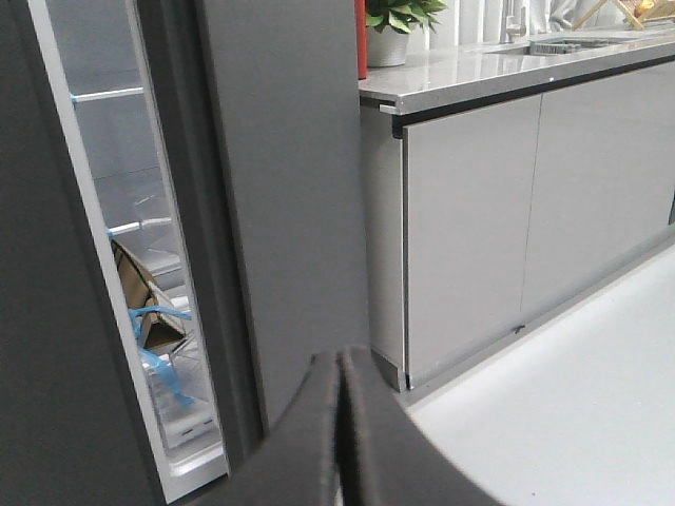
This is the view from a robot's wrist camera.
Depth of point (473, 240) from the viewer in metres? About 1.39 m
Where along the depth axis is point (462, 479), counting from the camera in metres? About 0.07 m
Say the depth of point (430, 237). (in metres) About 1.28 m
Could you estimate how far point (387, 188) is from the camera in metres? About 1.21 m
Tell me the distance between the camera and point (496, 451). (in metres) About 1.25 m
From where this photo was taken, how far away is point (610, 343) in metres? About 1.61 m
What depth would a depth sensor at the camera report for point (532, 217) in metres? About 1.54 m
